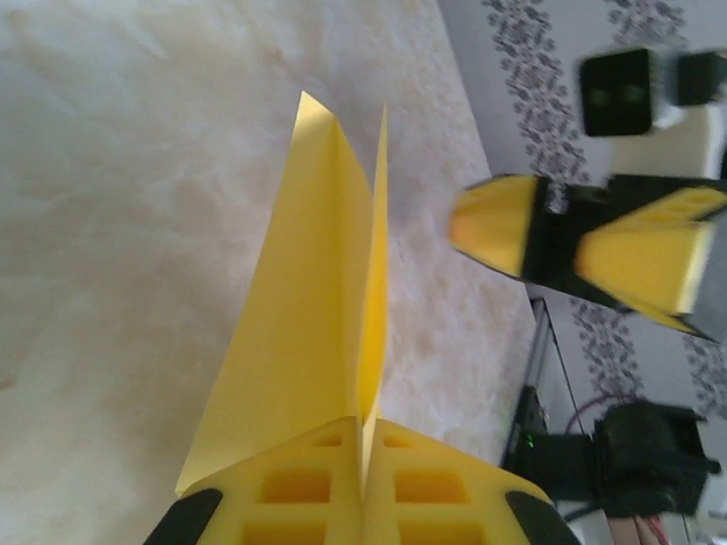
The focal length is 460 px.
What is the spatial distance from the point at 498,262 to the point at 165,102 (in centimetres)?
18.2

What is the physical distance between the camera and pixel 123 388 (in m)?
0.145

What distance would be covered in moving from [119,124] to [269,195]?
0.247ft

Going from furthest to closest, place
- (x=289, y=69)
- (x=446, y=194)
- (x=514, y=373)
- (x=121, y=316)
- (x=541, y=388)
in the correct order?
(x=541, y=388) > (x=514, y=373) > (x=446, y=194) > (x=289, y=69) > (x=121, y=316)

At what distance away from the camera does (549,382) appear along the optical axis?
63.3 cm

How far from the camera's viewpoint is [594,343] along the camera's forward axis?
70.0 cm

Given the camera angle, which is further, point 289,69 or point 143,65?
point 289,69

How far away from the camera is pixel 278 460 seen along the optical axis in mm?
73

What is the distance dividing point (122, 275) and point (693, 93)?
0.252 m

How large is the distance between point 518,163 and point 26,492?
2.137 feet

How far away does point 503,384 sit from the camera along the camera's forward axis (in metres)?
0.466

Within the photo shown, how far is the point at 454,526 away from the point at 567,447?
422mm

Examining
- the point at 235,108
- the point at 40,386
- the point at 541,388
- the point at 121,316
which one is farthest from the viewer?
the point at 541,388

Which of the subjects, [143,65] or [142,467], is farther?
[143,65]

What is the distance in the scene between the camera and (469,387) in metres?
0.388

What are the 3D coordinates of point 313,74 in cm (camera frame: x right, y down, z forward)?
(-3.1, -12.1, 28.0)

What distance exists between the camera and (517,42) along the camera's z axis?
23.64 inches

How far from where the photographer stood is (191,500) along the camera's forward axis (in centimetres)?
6.1

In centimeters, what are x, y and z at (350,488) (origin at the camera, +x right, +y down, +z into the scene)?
(-0.2, 3.1, 6.5)

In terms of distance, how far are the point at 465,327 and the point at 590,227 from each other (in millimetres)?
180

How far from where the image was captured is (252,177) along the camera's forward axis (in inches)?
8.50

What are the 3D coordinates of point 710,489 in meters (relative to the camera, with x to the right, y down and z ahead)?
(0.265, 0.166, 0.348)

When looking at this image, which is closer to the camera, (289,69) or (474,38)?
(289,69)
